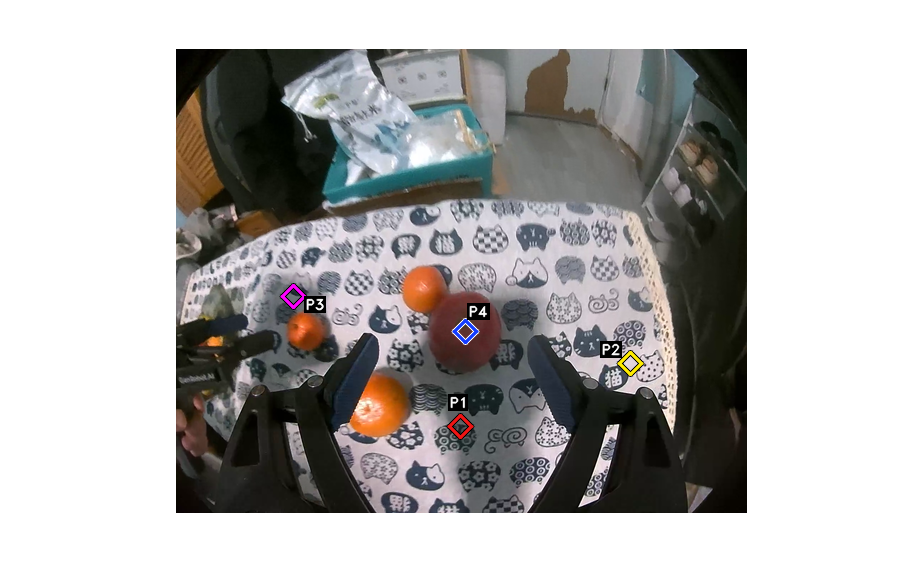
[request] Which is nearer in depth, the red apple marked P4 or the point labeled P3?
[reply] The red apple marked P4
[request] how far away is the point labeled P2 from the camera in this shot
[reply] Approximately 0.172 m
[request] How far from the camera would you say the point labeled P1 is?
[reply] Approximately 0.186 m
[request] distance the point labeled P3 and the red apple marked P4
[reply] Approximately 0.253 m
